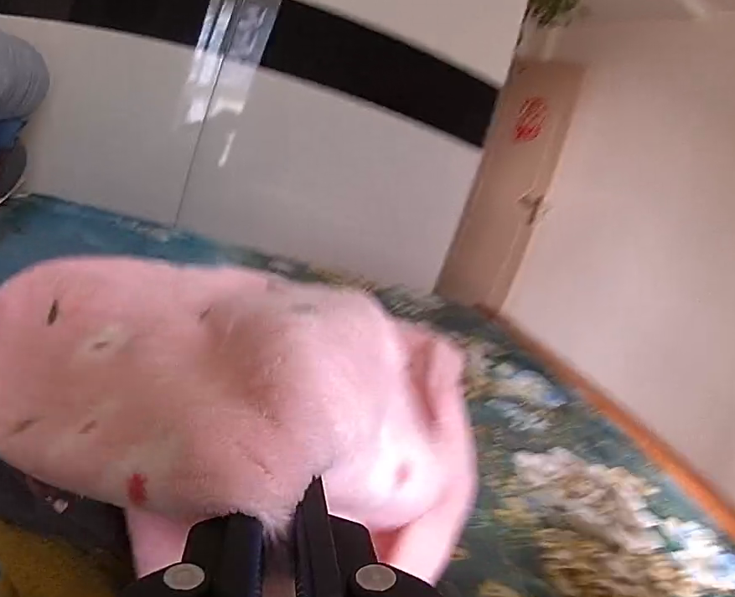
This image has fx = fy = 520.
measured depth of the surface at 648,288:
233 cm.
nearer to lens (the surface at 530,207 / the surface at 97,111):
The surface at 97,111.
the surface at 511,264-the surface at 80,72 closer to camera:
The surface at 80,72.
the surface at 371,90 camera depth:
172 cm.
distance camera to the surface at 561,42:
300 cm.
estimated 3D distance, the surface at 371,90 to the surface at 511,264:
175 cm.
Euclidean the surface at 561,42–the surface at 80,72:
294 cm.
